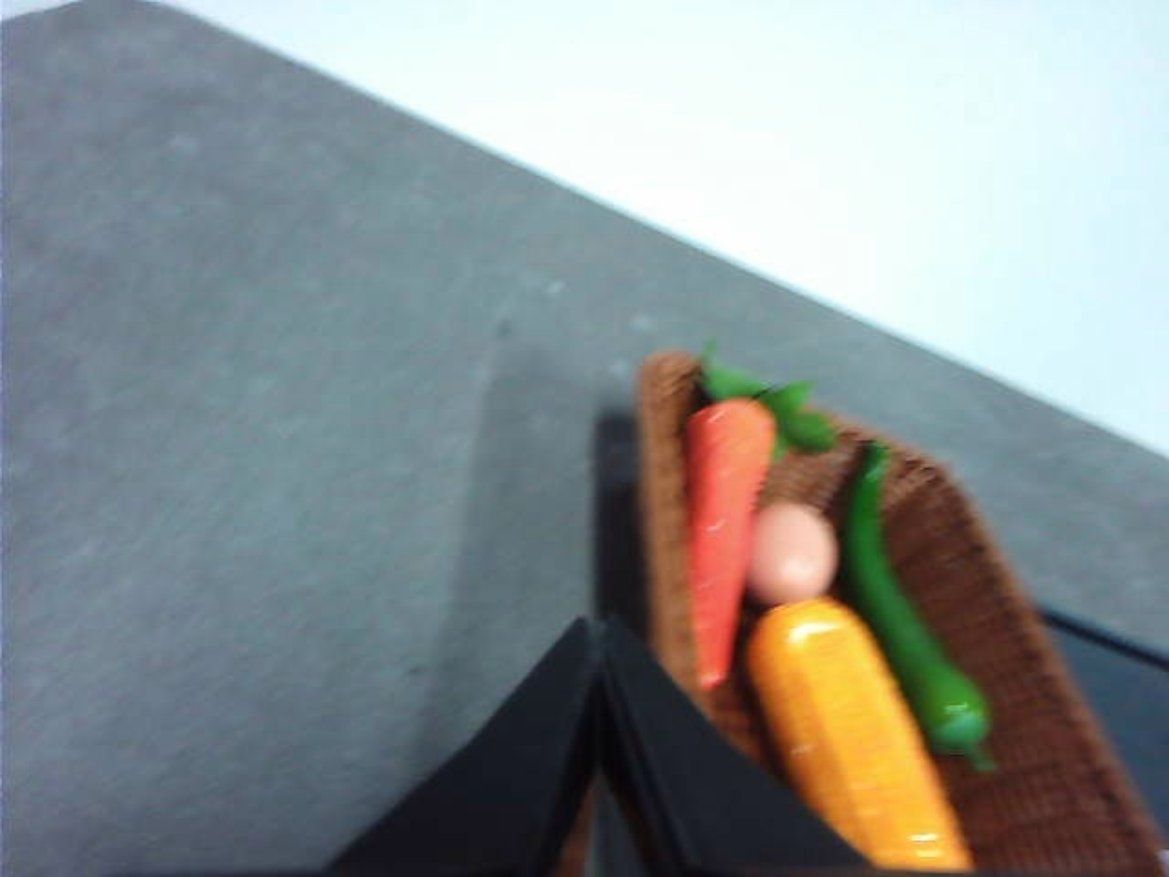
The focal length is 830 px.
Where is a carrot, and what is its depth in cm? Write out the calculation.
Pixel: (726, 514)
Endpoints: (730, 399), (730, 665)
Span in the image = 665 - 399 = 266 px
Actual span ≈ 12.2 cm
Depth = focal length × actual span / span in the image = 830 × 12.2 / 266 = 38.1 cm
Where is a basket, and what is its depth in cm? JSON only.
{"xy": [1014, 715], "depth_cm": 35.1}
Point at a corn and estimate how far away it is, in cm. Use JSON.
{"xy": [850, 733], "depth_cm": 28.7}
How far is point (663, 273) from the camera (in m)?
0.69
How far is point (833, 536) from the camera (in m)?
0.44
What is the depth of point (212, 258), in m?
0.43
